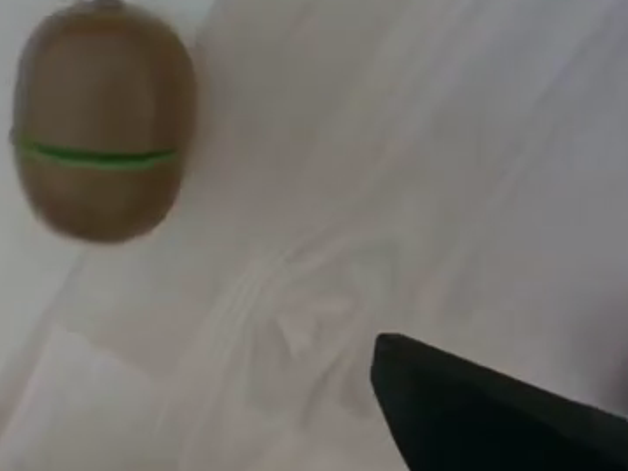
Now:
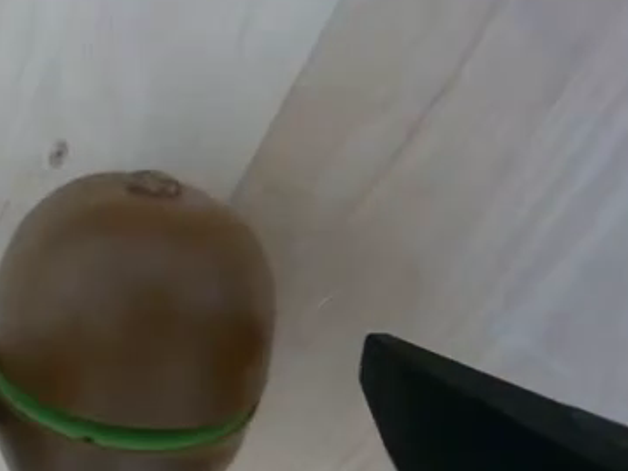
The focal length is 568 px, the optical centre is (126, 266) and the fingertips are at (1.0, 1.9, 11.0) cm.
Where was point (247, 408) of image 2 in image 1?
[175, 144]
